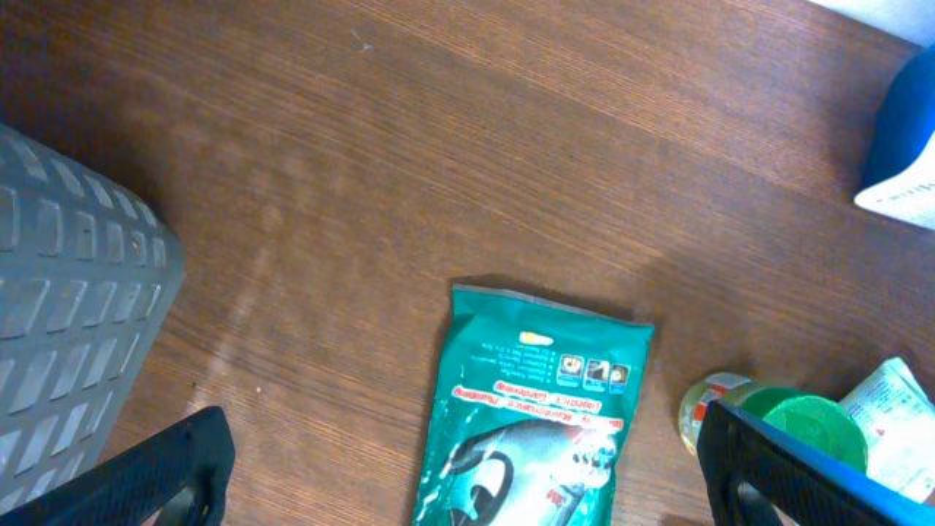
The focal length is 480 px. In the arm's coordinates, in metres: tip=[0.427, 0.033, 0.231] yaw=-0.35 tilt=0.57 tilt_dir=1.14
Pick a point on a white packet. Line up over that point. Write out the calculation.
White packet: pixel (887, 403)
Spot straight below the gripper: (450, 350)
Gap right in the picture ≈ 0.296 m
Gap up in the picture ≈ -0.036 m
Picture right, in the arm's axes = (cos(yaw), sin(yaw)) = (cos(-0.35), sin(-0.35)) = (0.939, -0.343)
Picture up, in the arm's axes = (-sin(yaw), cos(yaw)) = (0.343, 0.939)
Move = gap right · picture right + gap up · picture up = 0.296 · (0.939, -0.343) + (-0.036) · (0.343, 0.939) = (0.266, -0.135) m
New position = tip + move = (0.427, 0.033) + (0.266, -0.135) = (0.693, -0.102) m
Distance to move = √(0.266² + (-0.135)²) = 0.298 m
Lined up before moving (within 0.02 m)? 0.298 ≥ 0.02, so no
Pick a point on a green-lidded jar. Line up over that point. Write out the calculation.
Green-lidded jar: pixel (796, 411)
Spot straight below the gripper: (450, 350)
Gap right in the picture ≈ 0.188 m
Gap up in the picture ≈ -0.028 m
Picture right, in the arm's axes = (cos(yaw), sin(yaw)) = (cos(-0.35), sin(-0.35)) = (0.939, -0.343)
Picture up, in the arm's axes = (-sin(yaw), cos(yaw)) = (0.343, 0.939)
Move = gap right · picture right + gap up · picture up = 0.188 · (0.939, -0.343) + (-0.028) · (0.343, 0.939) = (0.167, -0.091) m
New position = tip + move = (0.427, 0.033) + (0.167, -0.091) = (0.594, -0.058) m
Distance to move = √(0.167² + (-0.091)²) = 0.190 m
Lined up before moving (within 0.02 m)? 0.190 ≥ 0.02, so no
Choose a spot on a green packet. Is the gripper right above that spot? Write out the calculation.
Green packet: pixel (544, 360)
Spot straight below the gripper: (450, 350)
Gap right in the picture ≈ 0.062 m
Gap up in the picture ≈ -0.006 m
Picture right, in the arm's axes = (cos(yaw), sin(yaw)) = (cos(-0.35), sin(-0.35)) = (0.939, -0.343)
Picture up, in the arm's axes = (-sin(yaw), cos(yaw)) = (0.343, 0.939)
Move = gap right · picture right + gap up · picture up = 0.062 · (0.939, -0.343) + (-0.006) · (0.343, 0.939) = (0.056, -0.027) m
New position = tip + move = (0.427, 0.033) + (0.056, -0.027) = (0.483, 0.006) m
Distance to move = √(0.056² + (-0.027)²) = 0.062 m
Lined up (within 0.02 m)? 0.062 ≥ 0.02, so no
